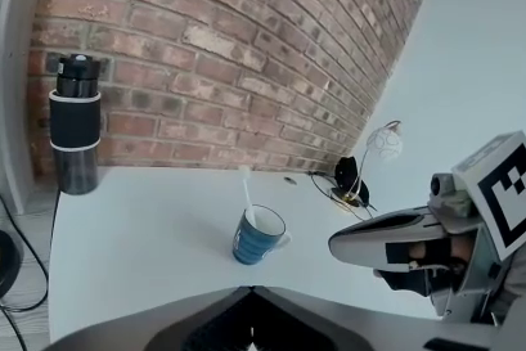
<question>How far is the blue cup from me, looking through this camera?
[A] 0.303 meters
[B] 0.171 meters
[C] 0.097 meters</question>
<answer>A</answer>
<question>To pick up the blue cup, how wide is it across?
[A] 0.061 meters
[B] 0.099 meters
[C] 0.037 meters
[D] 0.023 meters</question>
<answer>B</answer>
